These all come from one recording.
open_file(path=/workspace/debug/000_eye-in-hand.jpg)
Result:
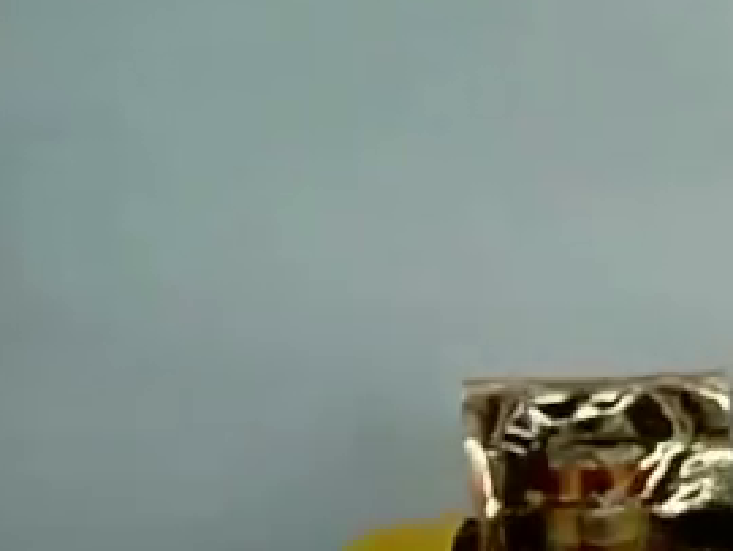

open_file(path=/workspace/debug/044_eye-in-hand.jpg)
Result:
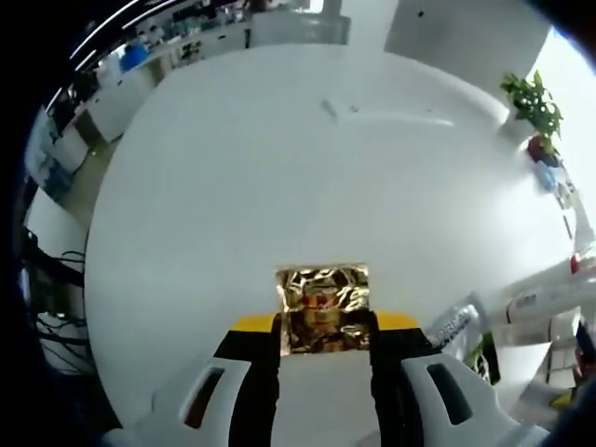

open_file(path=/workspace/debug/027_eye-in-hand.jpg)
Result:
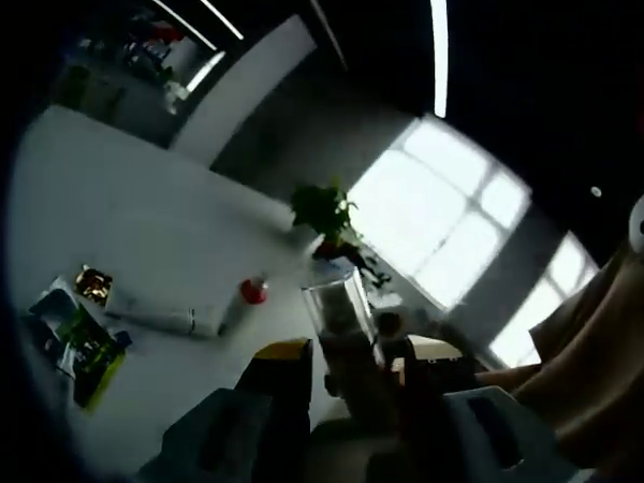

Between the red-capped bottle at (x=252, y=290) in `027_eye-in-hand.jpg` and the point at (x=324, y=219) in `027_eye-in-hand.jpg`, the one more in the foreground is the red-capped bottle at (x=252, y=290) in `027_eye-in-hand.jpg`.
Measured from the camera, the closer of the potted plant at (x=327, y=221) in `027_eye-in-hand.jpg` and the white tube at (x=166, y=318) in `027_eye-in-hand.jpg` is the white tube.
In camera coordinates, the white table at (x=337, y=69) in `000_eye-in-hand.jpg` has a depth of 19 cm.
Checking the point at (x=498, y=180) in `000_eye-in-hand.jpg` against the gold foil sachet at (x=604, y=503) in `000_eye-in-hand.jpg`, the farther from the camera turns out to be the point at (x=498, y=180) in `000_eye-in-hand.jpg`.
